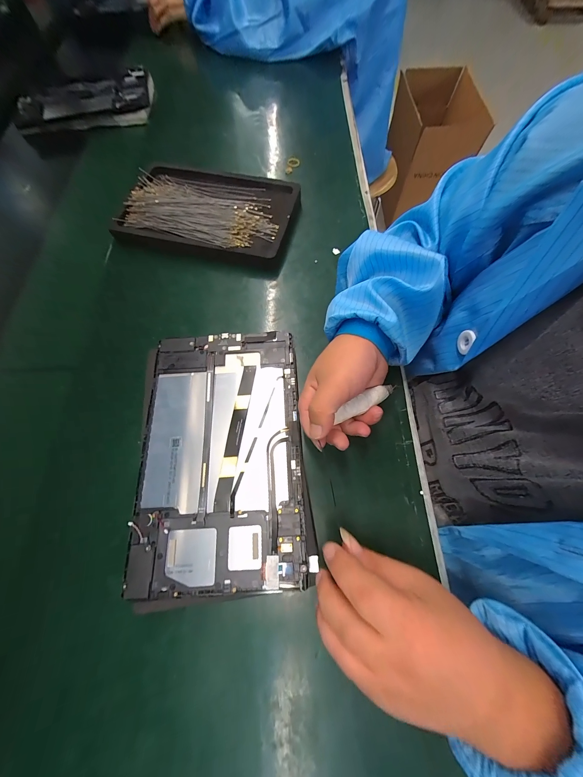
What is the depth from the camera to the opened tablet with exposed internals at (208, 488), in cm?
25.3
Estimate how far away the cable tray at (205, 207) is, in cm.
39.6
